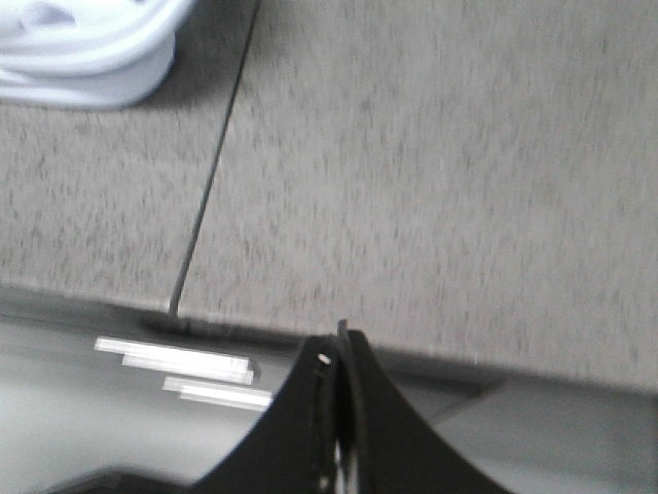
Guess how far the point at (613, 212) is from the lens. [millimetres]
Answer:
292
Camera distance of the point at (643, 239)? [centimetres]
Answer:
28.6
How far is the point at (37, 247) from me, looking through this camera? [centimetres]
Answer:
28.3
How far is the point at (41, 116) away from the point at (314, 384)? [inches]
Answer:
12.0
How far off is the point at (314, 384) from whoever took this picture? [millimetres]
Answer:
90
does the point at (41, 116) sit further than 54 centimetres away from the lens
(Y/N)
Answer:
N
